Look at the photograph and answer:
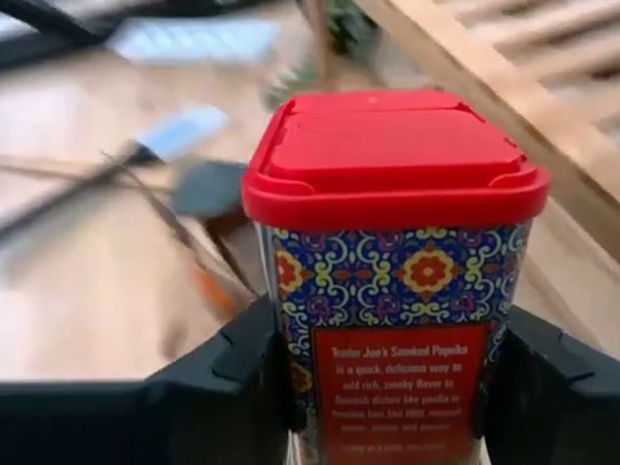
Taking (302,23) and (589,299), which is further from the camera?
(302,23)

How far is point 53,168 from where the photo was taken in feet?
1.40

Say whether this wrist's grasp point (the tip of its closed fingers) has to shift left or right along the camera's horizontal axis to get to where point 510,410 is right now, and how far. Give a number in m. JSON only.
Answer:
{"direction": "right", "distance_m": 0.017}

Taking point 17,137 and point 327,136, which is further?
point 17,137

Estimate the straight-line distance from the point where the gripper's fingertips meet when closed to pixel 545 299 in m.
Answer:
0.22

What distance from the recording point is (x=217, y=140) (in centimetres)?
42.3

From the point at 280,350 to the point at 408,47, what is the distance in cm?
16.7

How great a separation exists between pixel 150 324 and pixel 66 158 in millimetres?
233

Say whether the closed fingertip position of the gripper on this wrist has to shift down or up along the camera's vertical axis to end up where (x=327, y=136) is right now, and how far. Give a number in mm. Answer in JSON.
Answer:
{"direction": "up", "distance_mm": 35}

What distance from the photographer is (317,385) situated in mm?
75

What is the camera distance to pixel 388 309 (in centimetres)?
6.6

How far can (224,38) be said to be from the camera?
0.51 m

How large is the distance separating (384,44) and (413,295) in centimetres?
48.4

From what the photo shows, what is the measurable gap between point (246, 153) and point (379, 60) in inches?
7.60

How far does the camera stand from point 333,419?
0.08 meters

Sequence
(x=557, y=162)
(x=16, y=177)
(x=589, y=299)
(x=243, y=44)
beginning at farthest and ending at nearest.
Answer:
1. (x=243, y=44)
2. (x=16, y=177)
3. (x=589, y=299)
4. (x=557, y=162)

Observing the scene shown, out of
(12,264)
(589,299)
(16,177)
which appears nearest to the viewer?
(589,299)

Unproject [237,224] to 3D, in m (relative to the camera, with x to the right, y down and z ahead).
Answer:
(-0.058, -0.007, 0.347)

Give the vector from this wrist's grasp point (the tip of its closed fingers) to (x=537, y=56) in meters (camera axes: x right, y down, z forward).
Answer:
(0.067, -0.086, 0.045)

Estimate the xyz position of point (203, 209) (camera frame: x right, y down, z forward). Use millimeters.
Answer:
(-88, -19, 361)

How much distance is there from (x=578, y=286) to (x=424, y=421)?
25.6 cm

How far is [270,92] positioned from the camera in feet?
1.50

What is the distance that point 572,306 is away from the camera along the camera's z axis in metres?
0.27

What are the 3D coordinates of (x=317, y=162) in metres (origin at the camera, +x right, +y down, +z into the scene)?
(0.001, -0.010, 0.063)

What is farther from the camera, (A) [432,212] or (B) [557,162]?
(B) [557,162]

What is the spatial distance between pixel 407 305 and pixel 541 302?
0.824 feet

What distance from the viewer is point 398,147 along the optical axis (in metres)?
0.07
